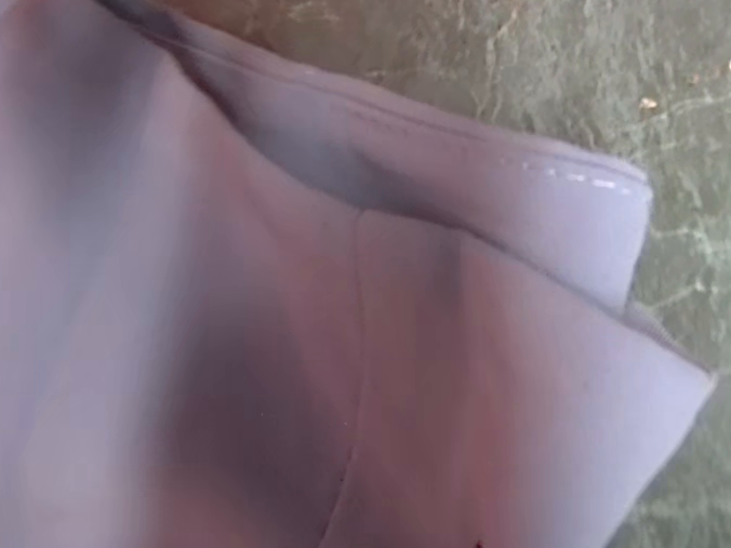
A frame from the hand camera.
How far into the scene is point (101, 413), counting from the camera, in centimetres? 15.4 cm, roughly.
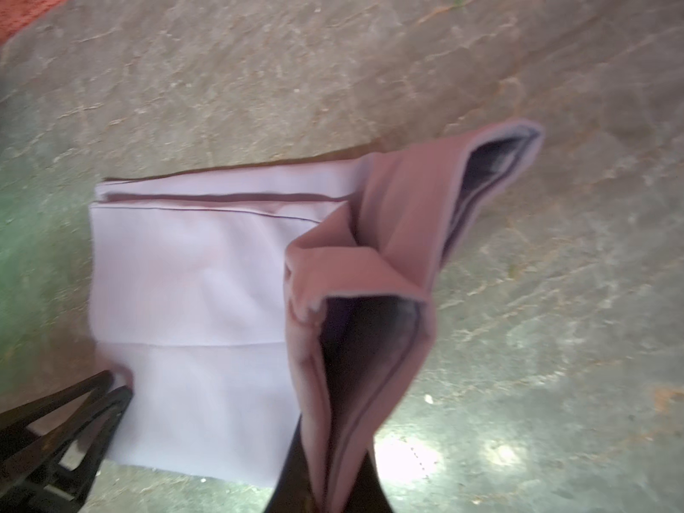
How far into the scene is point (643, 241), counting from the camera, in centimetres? 18.4 cm, roughly.
